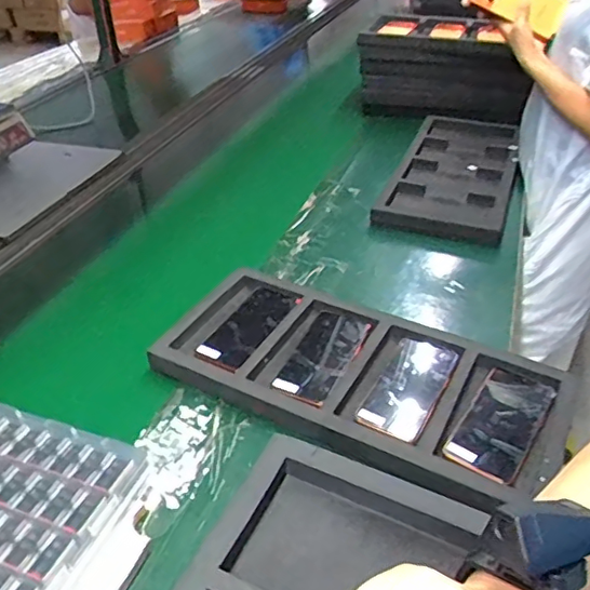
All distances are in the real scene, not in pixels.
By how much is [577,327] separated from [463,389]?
2.205ft

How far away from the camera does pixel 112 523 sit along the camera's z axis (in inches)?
22.31

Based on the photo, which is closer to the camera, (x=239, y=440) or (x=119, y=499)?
(x=119, y=499)

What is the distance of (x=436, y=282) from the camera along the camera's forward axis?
935mm

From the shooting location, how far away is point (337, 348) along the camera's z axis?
0.790 meters

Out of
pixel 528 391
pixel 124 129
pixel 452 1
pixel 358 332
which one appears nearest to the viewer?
pixel 528 391

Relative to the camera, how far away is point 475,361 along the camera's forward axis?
2.509ft

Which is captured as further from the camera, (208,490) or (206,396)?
(206,396)

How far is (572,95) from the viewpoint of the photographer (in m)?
0.998

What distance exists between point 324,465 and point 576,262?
0.895 meters

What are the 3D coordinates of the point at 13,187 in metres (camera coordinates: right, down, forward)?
(-0.649, -0.248, 1.392)

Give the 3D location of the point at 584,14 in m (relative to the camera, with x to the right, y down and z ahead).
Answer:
(0.454, -0.441, 0.950)

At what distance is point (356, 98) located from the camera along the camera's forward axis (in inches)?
62.98

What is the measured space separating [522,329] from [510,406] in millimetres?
592

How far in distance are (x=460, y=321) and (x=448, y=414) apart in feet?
0.702

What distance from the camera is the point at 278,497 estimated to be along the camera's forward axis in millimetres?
468

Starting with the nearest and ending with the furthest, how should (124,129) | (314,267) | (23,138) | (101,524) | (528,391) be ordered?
1. (101,524)
2. (528,391)
3. (314,267)
4. (23,138)
5. (124,129)

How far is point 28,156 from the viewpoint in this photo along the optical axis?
138.3cm

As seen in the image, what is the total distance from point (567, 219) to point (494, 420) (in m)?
0.572

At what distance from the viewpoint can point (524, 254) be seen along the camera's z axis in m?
1.160

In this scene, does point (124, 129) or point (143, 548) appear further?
point (124, 129)

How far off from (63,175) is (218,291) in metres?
0.727

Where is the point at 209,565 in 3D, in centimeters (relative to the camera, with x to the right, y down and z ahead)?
(-5.7, 18.1, 40.3)
